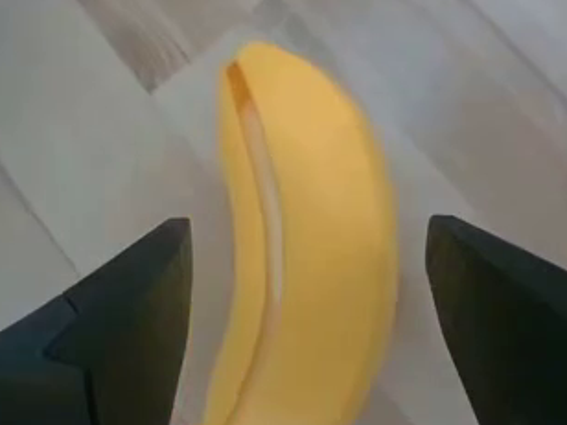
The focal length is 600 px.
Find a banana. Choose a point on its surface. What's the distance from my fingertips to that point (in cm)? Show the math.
Where the fingertips would meet: pixel (312, 236), depth ≈ 10.9 cm
Banana: pixel (297, 243), depth ≈ 11.8 cm
Ahead = object depth - fingertip depth = 11.8 - 10.9 = 0.9 cm
Right of the fingertips ≈ -0.2 cm
Down from the fingertips ≈ 0.3 cm
Distance = √(ahead² + right² + down²) = √(0.9² + (-0.2)² + 0.3²) = 1.0 cm
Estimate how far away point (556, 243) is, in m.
0.142
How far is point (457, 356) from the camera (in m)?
0.093
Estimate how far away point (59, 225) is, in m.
0.160
